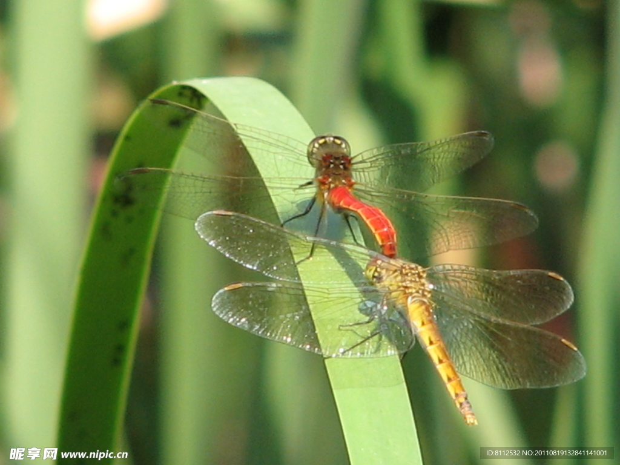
Give an estimate of the overall length of the yellow dragonfly located at column 396, row 306. (Unit: centimeters) Roughly is fine. Return JSON. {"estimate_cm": 5}
The red dragonfly located at column 334, row 183 length? (Unit: centimeters) Roughly is fine. Return JSON. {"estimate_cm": 6}
Guess how far the yellow dragonfly located at column 396, row 306 is from the lens. (Unit: centimeters) Roughly is fine. Return JSON. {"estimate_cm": 14}
